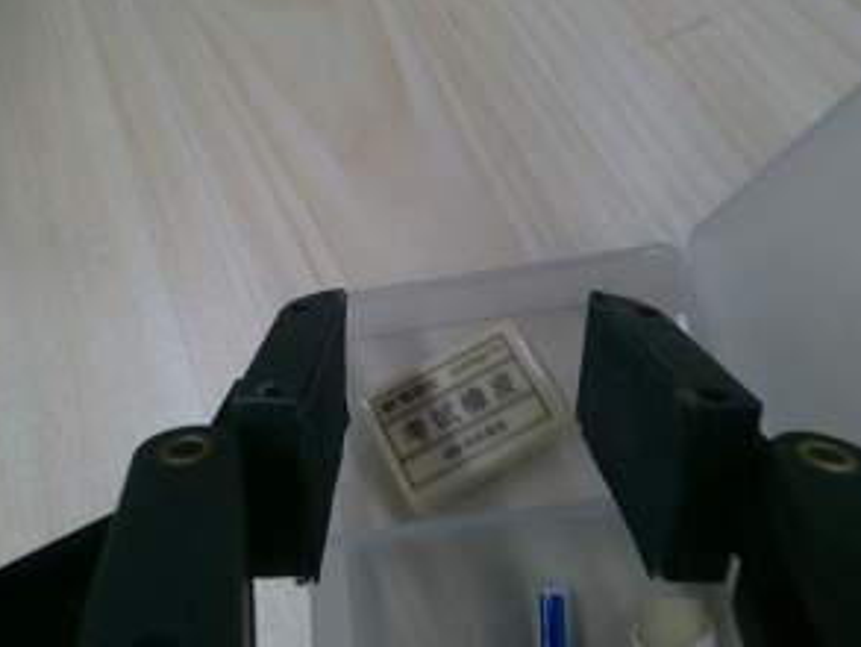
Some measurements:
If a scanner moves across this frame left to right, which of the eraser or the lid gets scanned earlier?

the eraser

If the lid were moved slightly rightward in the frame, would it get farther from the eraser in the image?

yes

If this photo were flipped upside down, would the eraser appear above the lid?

yes

